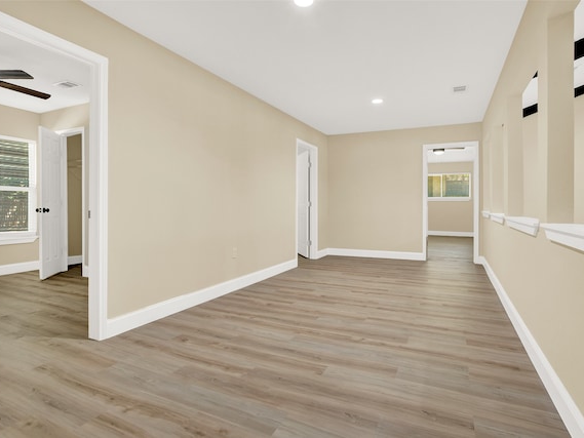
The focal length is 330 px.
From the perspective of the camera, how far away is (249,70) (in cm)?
372

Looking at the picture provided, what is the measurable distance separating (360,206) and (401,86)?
10.3ft

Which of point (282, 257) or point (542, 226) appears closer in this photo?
point (542, 226)

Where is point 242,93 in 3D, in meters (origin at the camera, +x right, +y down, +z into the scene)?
(-0.65, -1.65, 4.33)

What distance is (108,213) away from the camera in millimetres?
2664

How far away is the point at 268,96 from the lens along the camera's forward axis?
4.63m

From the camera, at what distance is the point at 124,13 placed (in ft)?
8.65

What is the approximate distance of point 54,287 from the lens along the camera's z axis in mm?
4299

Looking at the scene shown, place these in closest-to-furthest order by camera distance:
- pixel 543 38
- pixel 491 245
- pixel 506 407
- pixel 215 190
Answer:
pixel 506 407
pixel 543 38
pixel 215 190
pixel 491 245

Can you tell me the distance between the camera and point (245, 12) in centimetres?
262

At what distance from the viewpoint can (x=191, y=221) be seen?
3.50 m

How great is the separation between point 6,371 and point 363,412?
7.27ft

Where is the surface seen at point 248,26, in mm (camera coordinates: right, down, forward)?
(-369, -1656, 2812)

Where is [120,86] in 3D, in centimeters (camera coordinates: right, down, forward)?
(-143, -111, 276)

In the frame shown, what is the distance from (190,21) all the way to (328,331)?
9.38 ft

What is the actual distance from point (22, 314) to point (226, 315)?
77.7 inches

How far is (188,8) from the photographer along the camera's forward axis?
2.58m

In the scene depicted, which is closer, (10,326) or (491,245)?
(10,326)

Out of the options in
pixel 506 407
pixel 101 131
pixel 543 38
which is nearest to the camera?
pixel 506 407

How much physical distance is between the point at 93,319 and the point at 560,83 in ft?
11.7

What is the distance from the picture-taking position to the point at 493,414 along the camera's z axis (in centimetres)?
162

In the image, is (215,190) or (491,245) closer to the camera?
(215,190)

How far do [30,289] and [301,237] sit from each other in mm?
4644
